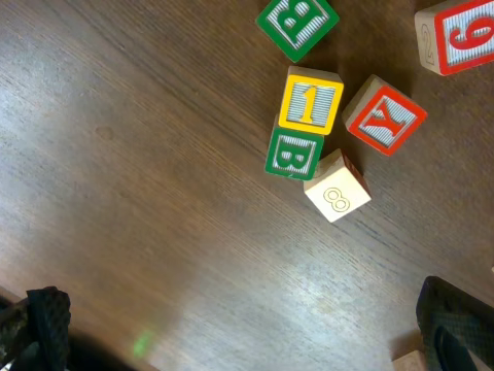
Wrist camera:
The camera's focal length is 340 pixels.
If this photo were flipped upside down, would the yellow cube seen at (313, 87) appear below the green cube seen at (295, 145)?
Yes.

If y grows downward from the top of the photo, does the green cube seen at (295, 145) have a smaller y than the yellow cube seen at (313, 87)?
No.

